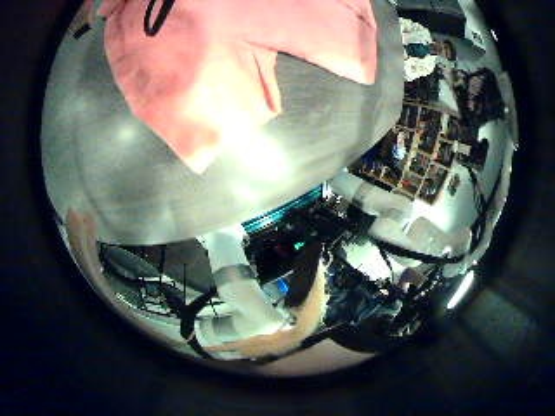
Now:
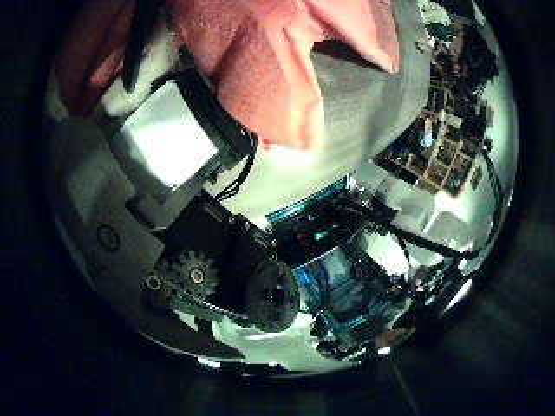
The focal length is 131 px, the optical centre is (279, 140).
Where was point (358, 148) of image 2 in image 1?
[330, 158]
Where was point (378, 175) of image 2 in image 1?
[354, 183]
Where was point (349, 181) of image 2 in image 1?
[326, 189]
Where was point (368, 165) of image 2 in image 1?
[343, 173]
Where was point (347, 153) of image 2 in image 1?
[318, 163]
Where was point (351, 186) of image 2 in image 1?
[328, 195]
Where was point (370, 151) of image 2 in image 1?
[343, 161]
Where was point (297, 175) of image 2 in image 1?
[274, 182]
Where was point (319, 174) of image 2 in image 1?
[296, 181]
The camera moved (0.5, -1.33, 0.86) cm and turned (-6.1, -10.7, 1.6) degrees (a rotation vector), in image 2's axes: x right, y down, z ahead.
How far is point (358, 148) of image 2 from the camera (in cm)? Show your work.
Same point in image 1: (330, 158)
Lens distortion: too large to triangulate
Depth ≈ 27.8 cm
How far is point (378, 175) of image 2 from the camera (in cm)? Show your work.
Same point in image 1: (354, 183)
Lens distortion: too large to triangulate
Depth ≈ 35.5 cm
